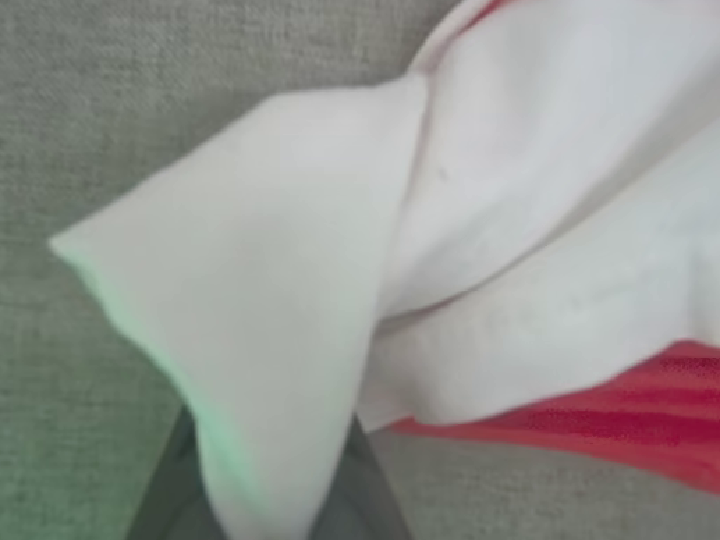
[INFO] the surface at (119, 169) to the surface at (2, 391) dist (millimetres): 38
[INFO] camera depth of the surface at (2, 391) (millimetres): 95
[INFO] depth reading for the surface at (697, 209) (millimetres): 87
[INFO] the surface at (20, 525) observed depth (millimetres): 96
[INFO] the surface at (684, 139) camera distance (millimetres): 88
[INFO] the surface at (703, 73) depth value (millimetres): 90
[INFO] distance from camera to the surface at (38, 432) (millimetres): 96
